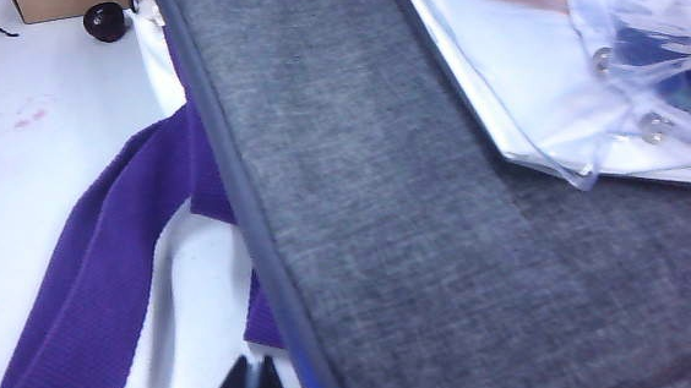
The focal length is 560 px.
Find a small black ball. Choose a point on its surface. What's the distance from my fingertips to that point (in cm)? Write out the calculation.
Where the fingertips would meet: pixel (253, 366), depth ≈ 9.6 cm
Small black ball: pixel (104, 21), depth ≈ 41.2 cm
Ahead = object depth − fingertip depth = 41.2 − 9.6 = 31.6 cm
Right of the fingertips ≈ -13.9 cm
Down from the fingertips ≈ -13.2 cm
Total distance = √(ahead² + right² + down²) = √(31.6² + (-13.9)² + (-13.2)²) = 37.0 cm
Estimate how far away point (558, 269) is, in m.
0.150
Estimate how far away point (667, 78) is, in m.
0.183
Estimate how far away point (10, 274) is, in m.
0.261
